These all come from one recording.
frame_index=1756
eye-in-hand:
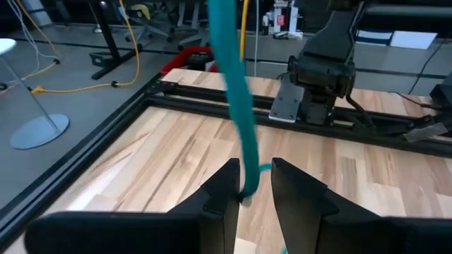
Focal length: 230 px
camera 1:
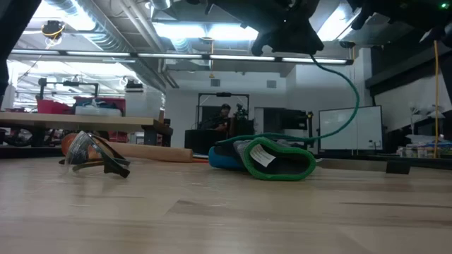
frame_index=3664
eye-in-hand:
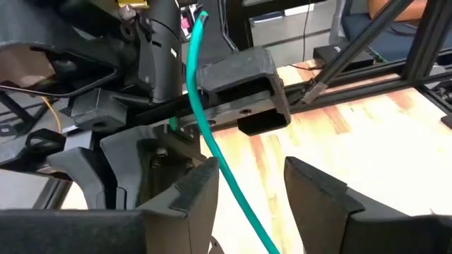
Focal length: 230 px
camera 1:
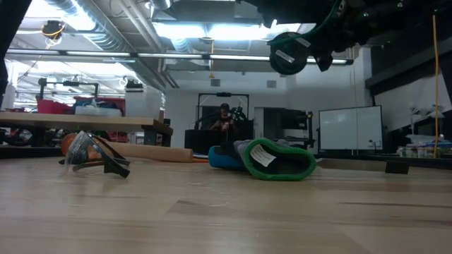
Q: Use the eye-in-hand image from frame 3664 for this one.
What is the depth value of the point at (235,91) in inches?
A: 4.6
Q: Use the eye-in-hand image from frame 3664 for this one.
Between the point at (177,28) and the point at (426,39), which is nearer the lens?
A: point at (177,28)
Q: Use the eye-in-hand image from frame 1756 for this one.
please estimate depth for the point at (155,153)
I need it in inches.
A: 16.4
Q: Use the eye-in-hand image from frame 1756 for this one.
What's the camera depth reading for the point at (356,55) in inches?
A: 93.2
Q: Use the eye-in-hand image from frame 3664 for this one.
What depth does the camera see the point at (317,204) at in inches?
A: 2.9
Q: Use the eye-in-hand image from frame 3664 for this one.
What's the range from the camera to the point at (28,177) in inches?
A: 70.0
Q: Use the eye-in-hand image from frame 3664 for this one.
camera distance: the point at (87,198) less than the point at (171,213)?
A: no
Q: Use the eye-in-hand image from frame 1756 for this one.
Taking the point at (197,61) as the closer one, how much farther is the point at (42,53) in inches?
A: 36.0
